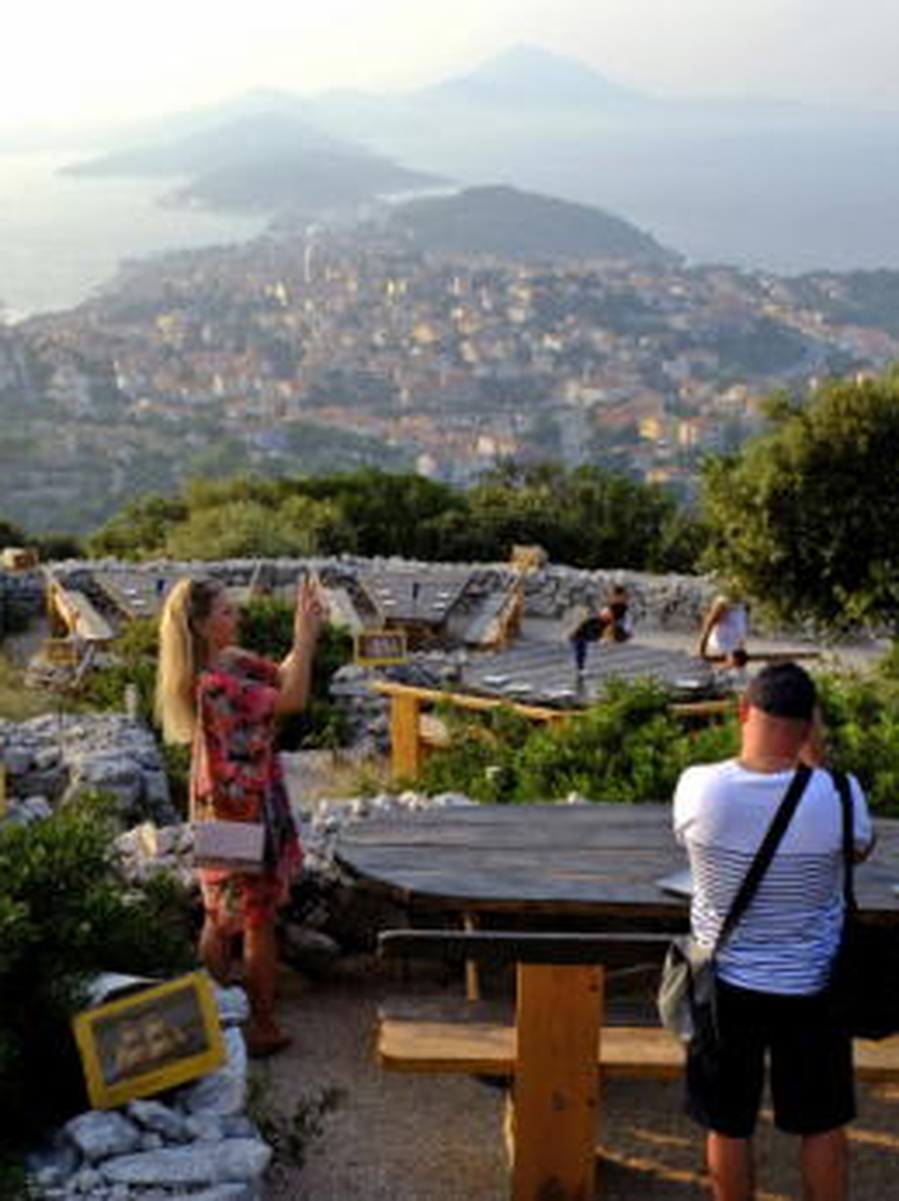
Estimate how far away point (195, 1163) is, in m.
3.028
